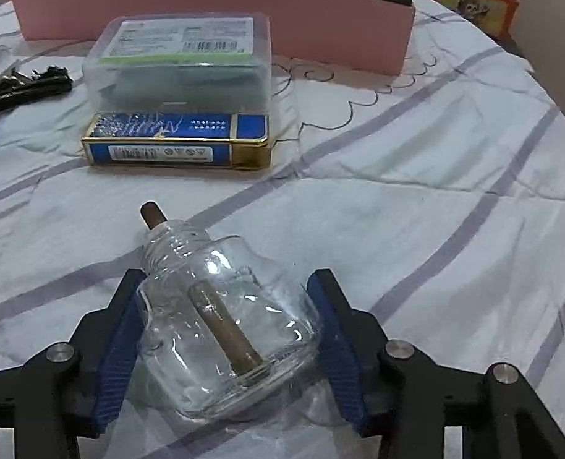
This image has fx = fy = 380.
Say whether the point at x=146, y=12 sits closer to the lens than the point at x=26, y=273 does.
1) Yes
2) No
2
Say whether the point at x=139, y=30 sits closer to the lens than the point at x=263, y=448 does.
1) Yes
2) No
2
Say whether the point at x=288, y=231 sits closer to the lens than the point at x=541, y=47 does.
1) Yes
2) No
1
depth from camera for the point at x=319, y=354
1) 8.7 inches
2) 18.4 inches
3) 38.9 inches
4) 4.1 inches
4
In three-dimensional space, how far apart are the point at x=26, y=273 and the point at x=319, y=354?
1) 2.4 inches
2) 1.5 inches
3) 6.6 inches
4) 4.0 inches
4
how far apart the point at x=263, y=448 and the point at x=541, y=47
1) 45.2 inches
2) 141.6 inches
3) 96.8 inches
4) 66.2 inches
4
